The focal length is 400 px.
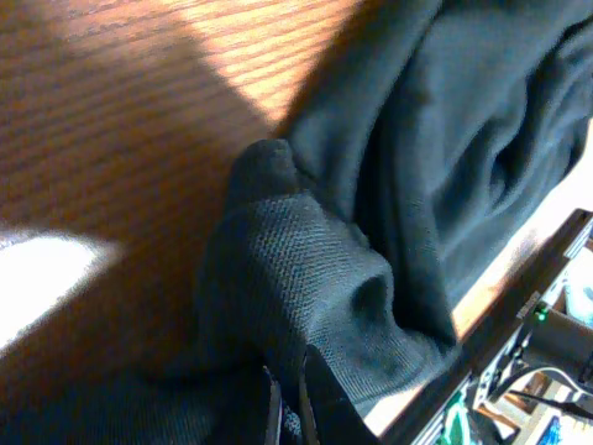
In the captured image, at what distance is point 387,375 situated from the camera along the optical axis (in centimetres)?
12.4

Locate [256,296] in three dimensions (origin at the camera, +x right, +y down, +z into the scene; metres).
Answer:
(-0.010, 0.018, 0.097)

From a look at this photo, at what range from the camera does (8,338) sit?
9.5 cm

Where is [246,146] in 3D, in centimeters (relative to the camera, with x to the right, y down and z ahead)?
(-1.5, -2.3, 12.3)

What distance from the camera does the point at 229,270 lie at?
10.2 centimetres

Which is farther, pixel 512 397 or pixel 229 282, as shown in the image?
pixel 512 397

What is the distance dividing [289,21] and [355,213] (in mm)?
66

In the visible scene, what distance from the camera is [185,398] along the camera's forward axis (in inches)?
4.33

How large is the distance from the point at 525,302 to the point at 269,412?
1.386 ft

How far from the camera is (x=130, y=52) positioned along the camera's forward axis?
0.295 ft

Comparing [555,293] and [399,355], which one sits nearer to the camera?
[399,355]

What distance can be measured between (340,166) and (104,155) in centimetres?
7.2

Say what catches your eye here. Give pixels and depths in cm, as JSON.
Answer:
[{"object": "dark knit fabric", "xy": [310, 284], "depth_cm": 9.9}]

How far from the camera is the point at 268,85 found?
120 millimetres

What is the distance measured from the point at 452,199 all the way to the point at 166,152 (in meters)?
0.129

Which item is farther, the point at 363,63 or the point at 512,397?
the point at 512,397

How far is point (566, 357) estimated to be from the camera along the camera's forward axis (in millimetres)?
382

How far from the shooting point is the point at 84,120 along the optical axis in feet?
0.292
